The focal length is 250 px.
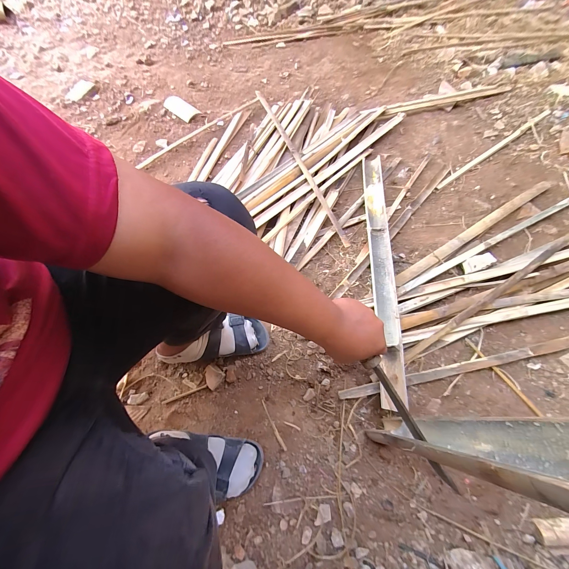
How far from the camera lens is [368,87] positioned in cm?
114.3

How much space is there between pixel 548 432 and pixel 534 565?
515mm

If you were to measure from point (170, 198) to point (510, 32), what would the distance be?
1900 millimetres

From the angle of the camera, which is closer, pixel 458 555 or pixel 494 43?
pixel 458 555

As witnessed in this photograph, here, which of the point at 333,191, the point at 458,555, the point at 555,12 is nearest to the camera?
the point at 458,555

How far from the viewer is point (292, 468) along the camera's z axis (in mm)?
533

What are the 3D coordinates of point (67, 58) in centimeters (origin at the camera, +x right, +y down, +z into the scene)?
(-122.0, -127.4, 138.7)

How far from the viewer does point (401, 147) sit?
950mm

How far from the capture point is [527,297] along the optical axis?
2.207 ft

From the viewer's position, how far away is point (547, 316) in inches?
26.55

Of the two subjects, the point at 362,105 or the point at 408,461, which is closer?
the point at 408,461

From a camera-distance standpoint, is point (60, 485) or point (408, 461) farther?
point (408, 461)

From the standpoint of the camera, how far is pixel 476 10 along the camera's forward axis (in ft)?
4.243

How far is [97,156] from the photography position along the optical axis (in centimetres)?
18.5

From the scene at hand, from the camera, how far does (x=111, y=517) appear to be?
0.188 m

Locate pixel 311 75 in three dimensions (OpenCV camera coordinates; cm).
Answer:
(13.6, -103.5, 121.8)

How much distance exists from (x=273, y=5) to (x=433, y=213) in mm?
1723

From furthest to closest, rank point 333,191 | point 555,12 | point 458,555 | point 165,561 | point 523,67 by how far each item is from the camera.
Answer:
1. point 555,12
2. point 523,67
3. point 333,191
4. point 458,555
5. point 165,561

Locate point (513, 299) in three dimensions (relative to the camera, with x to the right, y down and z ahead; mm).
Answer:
(621, 41, 669)

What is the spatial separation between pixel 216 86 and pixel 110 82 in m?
0.533

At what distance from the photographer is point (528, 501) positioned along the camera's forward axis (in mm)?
504

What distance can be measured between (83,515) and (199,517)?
0.086 metres

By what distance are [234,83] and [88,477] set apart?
1543mm
